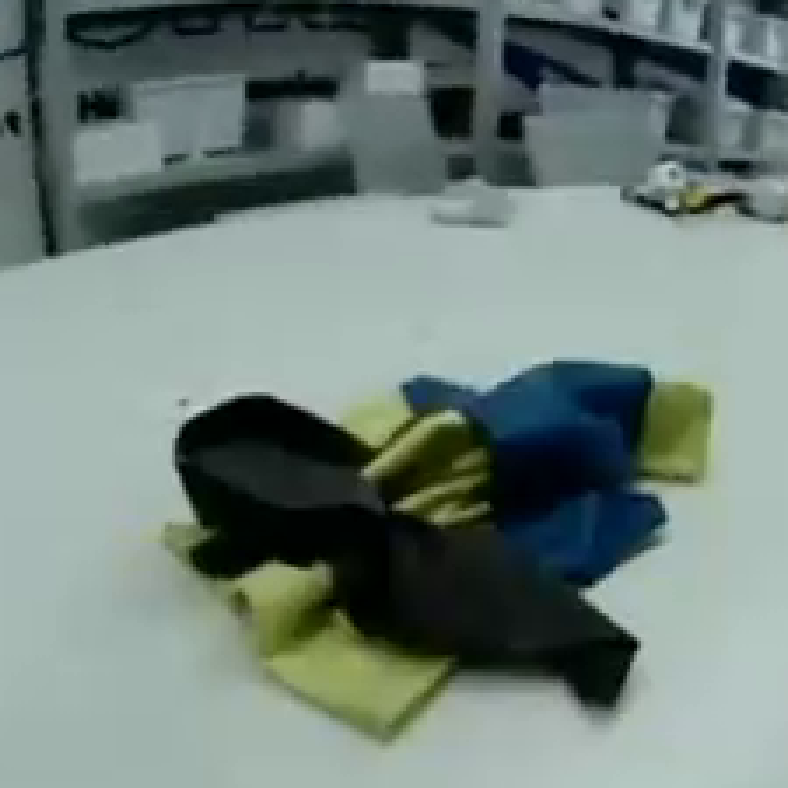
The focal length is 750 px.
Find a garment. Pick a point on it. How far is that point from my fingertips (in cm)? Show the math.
Where the fingertips would meet: pixel (384, 779), depth ~ 12.4 cm
Garment: pixel (351, 544), depth ~ 34.4 cm
Forward = object depth - fingertip depth = 34.4 - 12.4 = 22.0 cm
Right of the fingertips ~ -1.9 cm
Down from the fingertips ~ -2.6 cm
Straight-line distance = sqrt(forward**2 + right**2 + down**2) = sqrt(22.0**2 + (-1.9)**2 + (-2.6)**2) = 22.2 cm
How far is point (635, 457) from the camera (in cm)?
45.3
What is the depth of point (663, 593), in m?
0.364
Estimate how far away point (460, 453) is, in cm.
40.2
